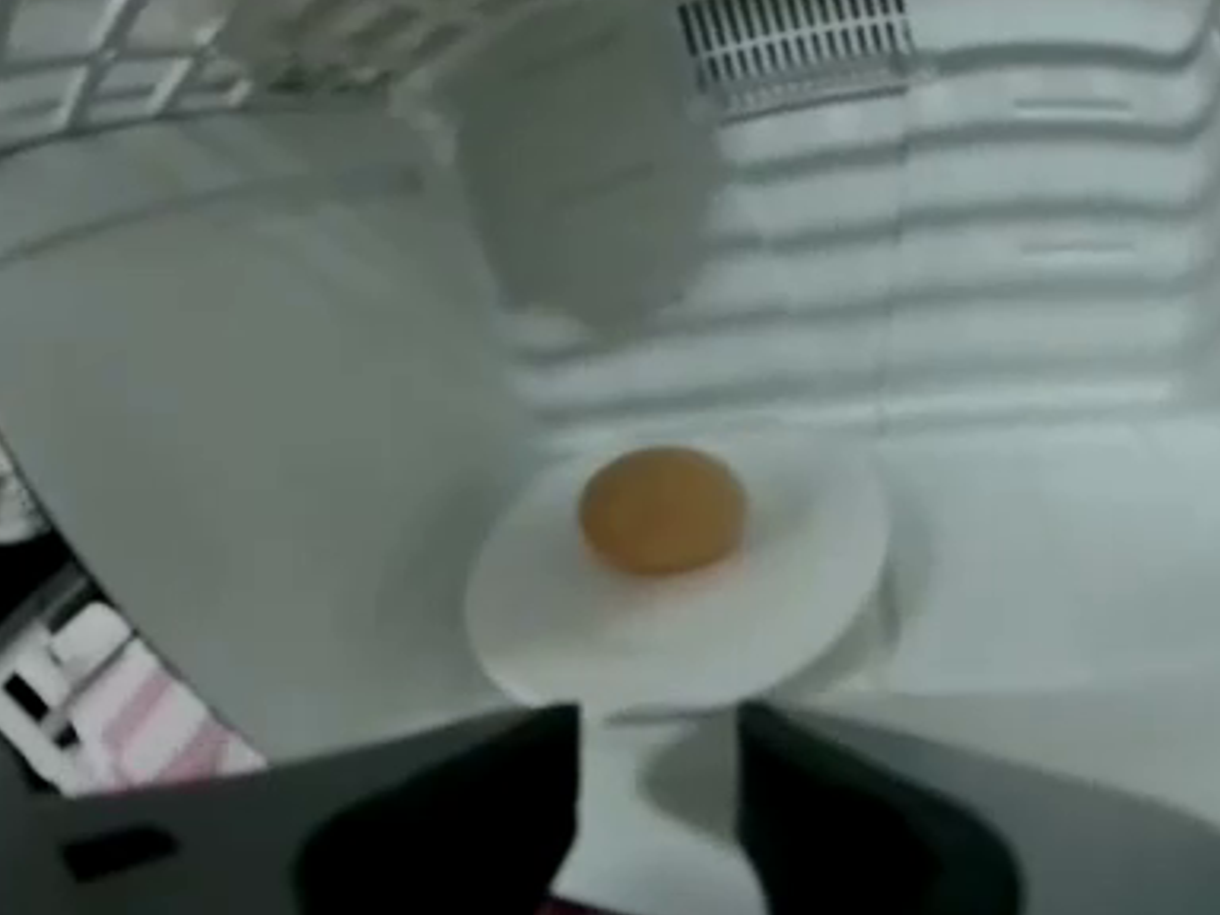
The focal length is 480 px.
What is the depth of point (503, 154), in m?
0.190
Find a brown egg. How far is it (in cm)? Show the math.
Pixel: (659, 509)
Opposite edges: (664, 446), (664, 576)
Span in the image = 576 - 446 = 130 px
Real span ≈ 4.1 cm
Depth = focal length × real span / span in the image = 480 × 4.1 / 130 = 15.1 cm
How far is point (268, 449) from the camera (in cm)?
12.6
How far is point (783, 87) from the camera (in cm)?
15.3
